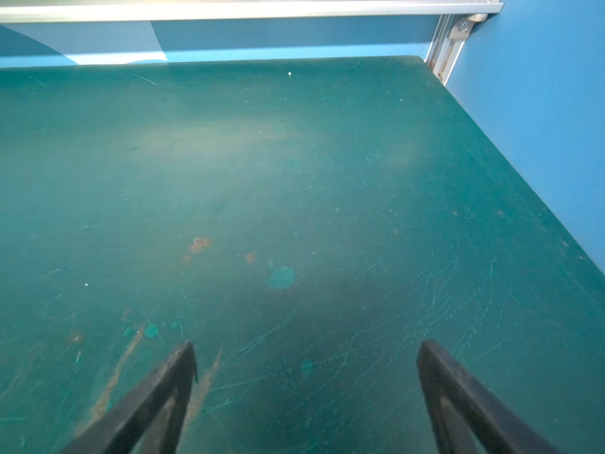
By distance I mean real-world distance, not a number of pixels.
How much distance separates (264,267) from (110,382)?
103mm

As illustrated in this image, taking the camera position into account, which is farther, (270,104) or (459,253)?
(270,104)

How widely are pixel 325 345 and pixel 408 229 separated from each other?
0.108 metres

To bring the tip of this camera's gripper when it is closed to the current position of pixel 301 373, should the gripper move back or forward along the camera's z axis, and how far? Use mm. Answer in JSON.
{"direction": "forward", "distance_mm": 55}

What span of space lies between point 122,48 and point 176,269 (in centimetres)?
32.6

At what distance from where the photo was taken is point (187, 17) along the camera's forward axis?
0.276 metres

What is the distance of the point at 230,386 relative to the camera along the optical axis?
0.489ft

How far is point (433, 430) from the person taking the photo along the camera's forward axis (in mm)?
84

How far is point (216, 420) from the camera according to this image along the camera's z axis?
14.1cm

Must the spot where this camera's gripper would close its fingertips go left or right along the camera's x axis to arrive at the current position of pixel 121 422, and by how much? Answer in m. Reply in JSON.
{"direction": "left", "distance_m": 0.045}

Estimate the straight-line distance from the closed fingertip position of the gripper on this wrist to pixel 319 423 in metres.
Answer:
0.069

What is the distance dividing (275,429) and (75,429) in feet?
0.332

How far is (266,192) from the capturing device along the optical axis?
225 millimetres

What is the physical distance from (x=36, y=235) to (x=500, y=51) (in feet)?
1.591

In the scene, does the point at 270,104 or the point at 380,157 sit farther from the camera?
the point at 270,104

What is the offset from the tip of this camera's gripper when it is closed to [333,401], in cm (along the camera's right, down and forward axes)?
(1.8, 4.5, 4.8)

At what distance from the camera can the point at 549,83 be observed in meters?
0.237

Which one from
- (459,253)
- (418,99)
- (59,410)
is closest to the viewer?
(59,410)

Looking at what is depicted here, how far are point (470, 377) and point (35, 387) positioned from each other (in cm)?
21.0

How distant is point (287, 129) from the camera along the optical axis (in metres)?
0.272

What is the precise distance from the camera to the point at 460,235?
20.6 cm

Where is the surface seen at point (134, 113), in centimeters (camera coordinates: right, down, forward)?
(-19.1, -12.1, 28.0)

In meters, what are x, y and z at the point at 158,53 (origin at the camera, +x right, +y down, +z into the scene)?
(-0.200, -0.225, 0.335)

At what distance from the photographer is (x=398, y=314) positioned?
17.2cm

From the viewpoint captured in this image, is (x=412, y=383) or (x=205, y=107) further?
(x=205, y=107)

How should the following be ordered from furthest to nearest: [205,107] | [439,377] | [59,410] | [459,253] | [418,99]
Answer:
[418,99] → [205,107] → [459,253] → [59,410] → [439,377]

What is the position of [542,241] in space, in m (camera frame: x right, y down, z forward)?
(0.192, 0.010, 0.204)
